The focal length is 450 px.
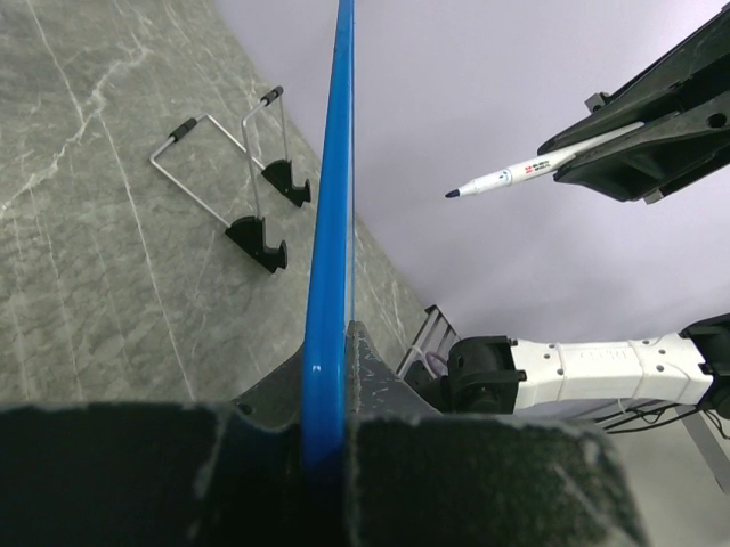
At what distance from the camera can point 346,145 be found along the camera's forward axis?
0.338 ft

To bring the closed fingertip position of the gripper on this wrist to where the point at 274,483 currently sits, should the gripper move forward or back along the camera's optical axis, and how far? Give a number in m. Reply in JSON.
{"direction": "back", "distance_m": 0.096}

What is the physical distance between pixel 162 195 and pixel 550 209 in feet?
1.85

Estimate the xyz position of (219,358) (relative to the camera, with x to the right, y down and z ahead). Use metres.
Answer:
(-0.124, 0.071, 0.385)

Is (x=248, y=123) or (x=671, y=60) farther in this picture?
(x=248, y=123)

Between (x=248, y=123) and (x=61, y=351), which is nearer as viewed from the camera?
(x=61, y=351)

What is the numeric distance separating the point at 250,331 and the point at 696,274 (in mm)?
663

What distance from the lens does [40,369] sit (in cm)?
27.3

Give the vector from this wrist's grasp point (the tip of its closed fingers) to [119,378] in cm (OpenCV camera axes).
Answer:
(-16.4, 5.4, 15.9)

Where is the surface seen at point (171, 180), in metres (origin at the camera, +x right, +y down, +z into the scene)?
(-0.195, -0.098, 0.453)

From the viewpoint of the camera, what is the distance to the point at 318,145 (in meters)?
0.78

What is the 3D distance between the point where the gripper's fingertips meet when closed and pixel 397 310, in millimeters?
559

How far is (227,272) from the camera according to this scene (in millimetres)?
448

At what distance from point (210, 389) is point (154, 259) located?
0.12m

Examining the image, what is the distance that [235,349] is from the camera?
0.41 metres

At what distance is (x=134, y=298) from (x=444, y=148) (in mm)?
543

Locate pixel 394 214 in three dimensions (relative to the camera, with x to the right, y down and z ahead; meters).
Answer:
(0.054, -0.109, 0.792)

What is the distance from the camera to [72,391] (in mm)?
281

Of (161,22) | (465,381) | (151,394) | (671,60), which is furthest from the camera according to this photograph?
(161,22)

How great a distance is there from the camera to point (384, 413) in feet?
0.24

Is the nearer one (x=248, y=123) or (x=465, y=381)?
(x=465, y=381)

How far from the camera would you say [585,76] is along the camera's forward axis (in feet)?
2.10

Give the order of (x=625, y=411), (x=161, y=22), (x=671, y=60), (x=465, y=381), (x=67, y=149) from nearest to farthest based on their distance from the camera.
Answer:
1. (x=671, y=60)
2. (x=67, y=149)
3. (x=465, y=381)
4. (x=161, y=22)
5. (x=625, y=411)

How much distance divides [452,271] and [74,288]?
0.60 m

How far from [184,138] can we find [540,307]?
0.61 meters

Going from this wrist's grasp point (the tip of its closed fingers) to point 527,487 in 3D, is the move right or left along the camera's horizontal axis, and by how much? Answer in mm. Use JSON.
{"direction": "right", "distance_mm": 17}

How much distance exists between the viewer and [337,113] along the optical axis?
11.3 cm
